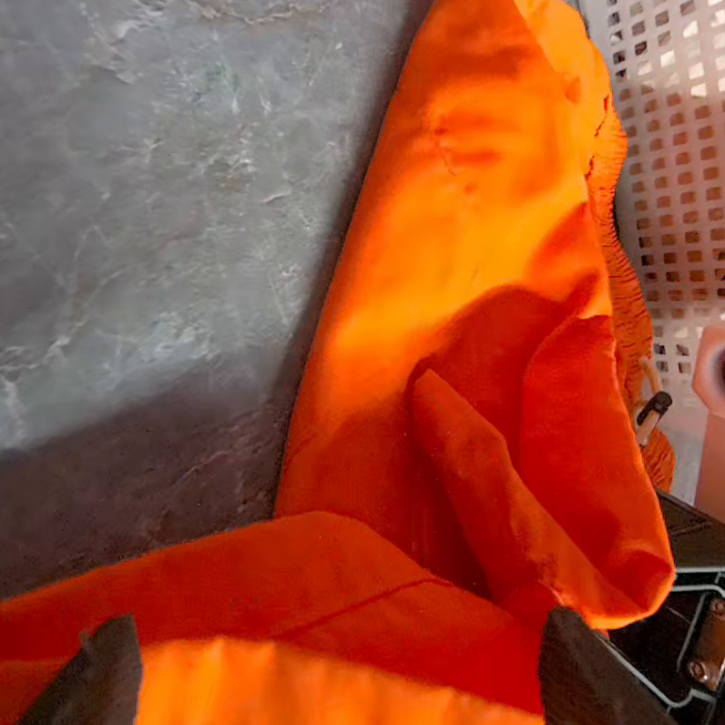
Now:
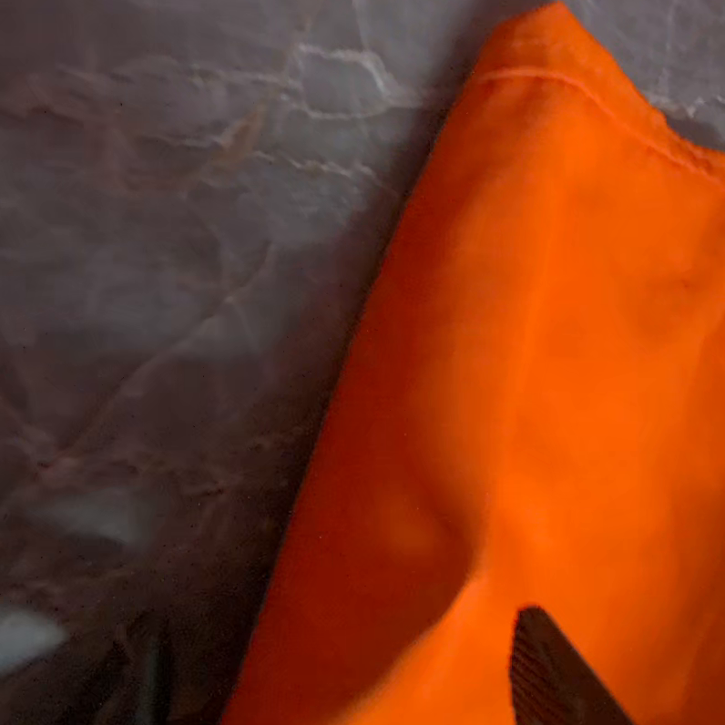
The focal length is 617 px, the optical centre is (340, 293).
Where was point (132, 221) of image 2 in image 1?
out of view
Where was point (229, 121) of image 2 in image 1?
out of view
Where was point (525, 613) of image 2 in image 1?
on the gripper
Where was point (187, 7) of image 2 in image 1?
out of view
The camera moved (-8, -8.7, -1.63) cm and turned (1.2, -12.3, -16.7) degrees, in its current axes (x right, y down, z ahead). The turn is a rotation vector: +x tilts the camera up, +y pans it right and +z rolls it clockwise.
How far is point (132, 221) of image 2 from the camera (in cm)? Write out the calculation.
In image 1: out of view, so can't triangulate
Depth by eye ≈ 9.1 cm
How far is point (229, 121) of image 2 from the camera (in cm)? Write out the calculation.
In image 1: out of view, so can't triangulate
Depth by eye ≈ 9.9 cm
